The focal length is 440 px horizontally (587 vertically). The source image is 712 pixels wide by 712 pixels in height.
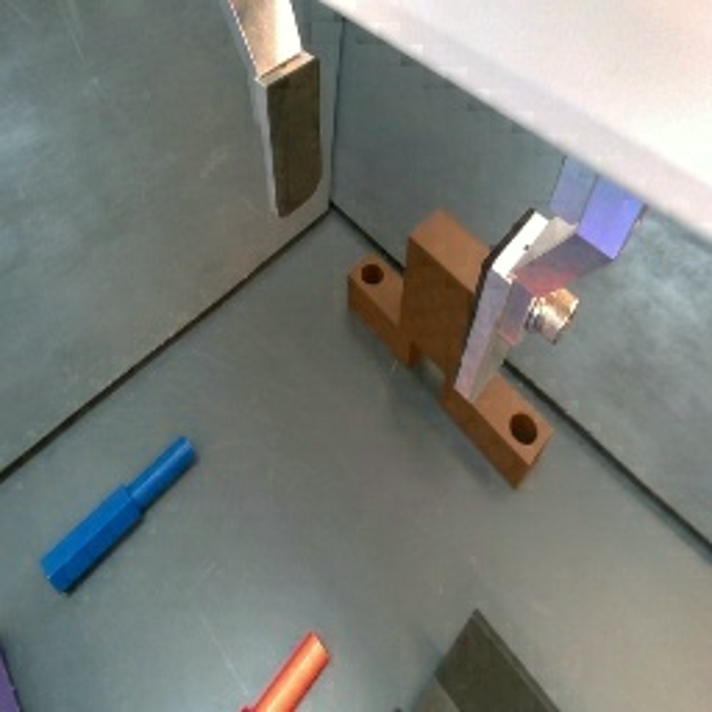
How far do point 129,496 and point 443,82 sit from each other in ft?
1.136

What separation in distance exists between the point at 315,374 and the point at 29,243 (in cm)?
21.8

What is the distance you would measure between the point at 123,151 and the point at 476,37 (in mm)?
339

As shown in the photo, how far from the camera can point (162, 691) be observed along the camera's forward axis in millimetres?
249

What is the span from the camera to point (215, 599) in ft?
0.895

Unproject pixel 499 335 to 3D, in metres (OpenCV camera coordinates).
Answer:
(0.043, -0.005, 0.123)

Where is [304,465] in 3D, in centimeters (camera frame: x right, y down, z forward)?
(-3.1, 5.8, 31.6)

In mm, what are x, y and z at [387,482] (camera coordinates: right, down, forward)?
(29, 66, 310)

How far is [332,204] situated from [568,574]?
323mm

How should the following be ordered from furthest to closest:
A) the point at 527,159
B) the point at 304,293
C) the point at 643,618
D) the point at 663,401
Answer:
the point at 304,293 > the point at 527,159 > the point at 663,401 > the point at 643,618

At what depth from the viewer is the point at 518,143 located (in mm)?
343

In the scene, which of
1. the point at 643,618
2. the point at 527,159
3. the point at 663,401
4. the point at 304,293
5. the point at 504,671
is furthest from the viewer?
the point at 304,293

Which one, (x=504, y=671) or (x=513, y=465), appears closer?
(x=504, y=671)

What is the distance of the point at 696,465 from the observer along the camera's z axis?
11.27 inches

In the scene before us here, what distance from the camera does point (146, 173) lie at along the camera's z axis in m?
0.345

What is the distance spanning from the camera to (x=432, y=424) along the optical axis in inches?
13.08

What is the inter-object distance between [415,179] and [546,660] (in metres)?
0.296

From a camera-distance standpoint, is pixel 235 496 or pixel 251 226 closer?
pixel 235 496

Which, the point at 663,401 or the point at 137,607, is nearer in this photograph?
the point at 137,607

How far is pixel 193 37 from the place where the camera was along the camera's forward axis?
1.171ft

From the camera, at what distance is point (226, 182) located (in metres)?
0.380

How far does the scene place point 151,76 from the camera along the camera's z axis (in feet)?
1.124

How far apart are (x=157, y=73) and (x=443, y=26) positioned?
0.345 meters
